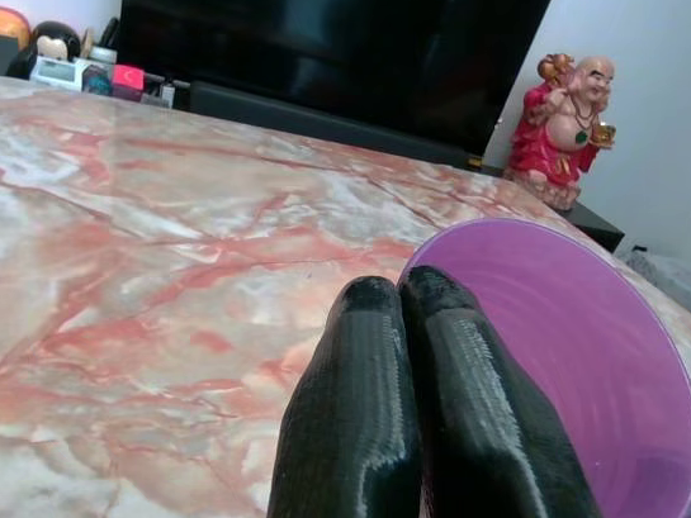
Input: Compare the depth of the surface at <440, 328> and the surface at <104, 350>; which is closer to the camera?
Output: the surface at <440, 328>
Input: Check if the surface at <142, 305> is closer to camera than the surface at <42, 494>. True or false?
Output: false
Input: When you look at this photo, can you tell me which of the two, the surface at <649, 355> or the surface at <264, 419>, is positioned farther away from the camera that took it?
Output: the surface at <264, 419>
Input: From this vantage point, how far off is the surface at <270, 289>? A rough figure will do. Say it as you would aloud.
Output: forty-one centimetres
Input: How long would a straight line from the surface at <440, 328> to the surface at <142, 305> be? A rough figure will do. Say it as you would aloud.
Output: thirty-one centimetres
